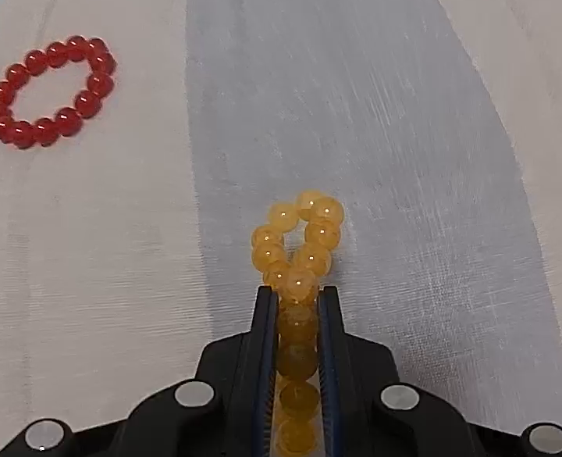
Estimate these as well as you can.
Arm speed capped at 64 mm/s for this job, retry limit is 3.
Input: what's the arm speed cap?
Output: 64 mm/s
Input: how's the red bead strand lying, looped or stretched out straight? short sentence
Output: It's lying in a rounded loop.
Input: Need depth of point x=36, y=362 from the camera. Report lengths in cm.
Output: 18.6 centimeters.
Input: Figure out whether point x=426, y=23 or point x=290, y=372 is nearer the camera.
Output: Point x=290, y=372.
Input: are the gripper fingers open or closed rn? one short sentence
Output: The fingers are closed around the yellow beads.
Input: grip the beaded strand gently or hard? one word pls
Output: Gently
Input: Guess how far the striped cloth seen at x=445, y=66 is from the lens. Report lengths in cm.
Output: 23.0 centimeters.
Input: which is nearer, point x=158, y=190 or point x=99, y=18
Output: Point x=158, y=190.
